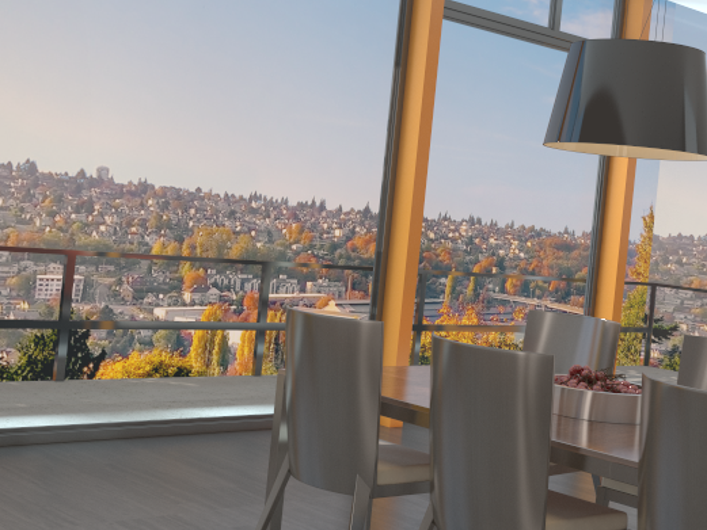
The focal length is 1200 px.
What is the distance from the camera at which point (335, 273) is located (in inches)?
288

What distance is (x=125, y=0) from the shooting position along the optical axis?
6173 mm

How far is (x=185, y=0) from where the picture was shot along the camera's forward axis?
641 centimetres

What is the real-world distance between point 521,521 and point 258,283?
3.70 m

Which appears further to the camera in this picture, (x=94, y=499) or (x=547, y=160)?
(x=547, y=160)

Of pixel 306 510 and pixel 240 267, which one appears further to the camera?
pixel 240 267

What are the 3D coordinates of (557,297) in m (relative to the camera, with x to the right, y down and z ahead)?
(1.49, 0.24, 8.80)

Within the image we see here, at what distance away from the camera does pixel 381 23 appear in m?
7.38

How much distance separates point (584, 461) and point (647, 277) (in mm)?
6383

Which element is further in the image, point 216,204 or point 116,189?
point 216,204

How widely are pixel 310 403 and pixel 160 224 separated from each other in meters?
2.70

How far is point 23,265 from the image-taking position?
595 centimetres

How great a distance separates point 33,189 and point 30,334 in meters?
0.72

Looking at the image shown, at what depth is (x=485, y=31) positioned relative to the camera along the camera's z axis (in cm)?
801

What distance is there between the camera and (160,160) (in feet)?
21.0

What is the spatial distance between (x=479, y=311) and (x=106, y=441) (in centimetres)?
296

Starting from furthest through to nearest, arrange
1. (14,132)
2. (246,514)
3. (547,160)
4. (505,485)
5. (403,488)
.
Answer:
(547,160)
(14,132)
(246,514)
(403,488)
(505,485)

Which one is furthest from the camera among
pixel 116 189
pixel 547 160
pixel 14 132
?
pixel 547 160

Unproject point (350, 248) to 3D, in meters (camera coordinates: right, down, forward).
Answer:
(-0.02, -0.10, 7.39)

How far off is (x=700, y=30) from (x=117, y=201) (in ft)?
18.3

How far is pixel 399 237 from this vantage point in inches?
295

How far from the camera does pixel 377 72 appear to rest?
7395mm

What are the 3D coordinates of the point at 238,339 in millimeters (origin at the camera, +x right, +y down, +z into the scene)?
(-656, 424, 6882)
